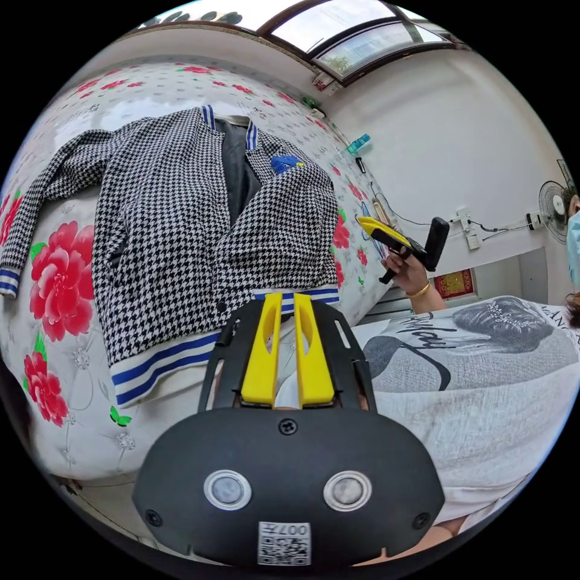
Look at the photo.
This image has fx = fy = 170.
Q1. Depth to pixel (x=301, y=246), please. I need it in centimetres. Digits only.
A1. 38.3

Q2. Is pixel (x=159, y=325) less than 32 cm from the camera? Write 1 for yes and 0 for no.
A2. 1

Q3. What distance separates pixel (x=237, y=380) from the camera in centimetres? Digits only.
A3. 6.5

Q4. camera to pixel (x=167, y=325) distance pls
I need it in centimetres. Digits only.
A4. 22.3

